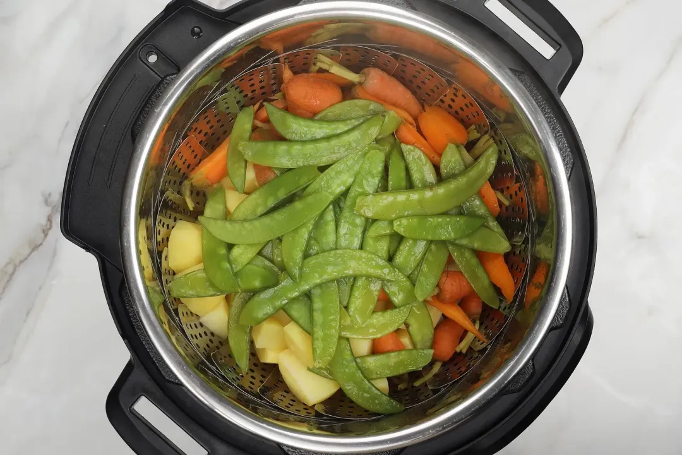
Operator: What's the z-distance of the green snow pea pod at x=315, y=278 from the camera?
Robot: 0.355 m.
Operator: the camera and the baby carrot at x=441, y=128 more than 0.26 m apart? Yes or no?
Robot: Yes.
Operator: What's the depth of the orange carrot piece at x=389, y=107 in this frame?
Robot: 0.371 m.
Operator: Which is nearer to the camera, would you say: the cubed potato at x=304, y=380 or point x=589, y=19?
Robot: The cubed potato at x=304, y=380.
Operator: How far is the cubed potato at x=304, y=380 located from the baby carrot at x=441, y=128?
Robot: 0.169 m.
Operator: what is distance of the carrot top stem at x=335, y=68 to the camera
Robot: 0.362 m.
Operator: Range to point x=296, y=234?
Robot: 0.357 m.
